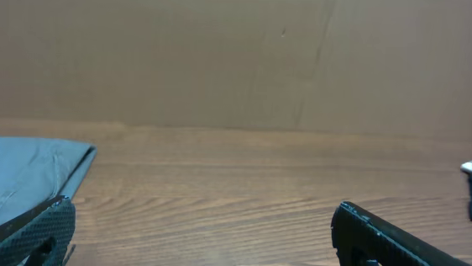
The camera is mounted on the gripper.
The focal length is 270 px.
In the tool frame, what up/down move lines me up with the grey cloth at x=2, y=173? Down: 15.9 centimeters.
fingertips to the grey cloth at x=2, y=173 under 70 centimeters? Yes.
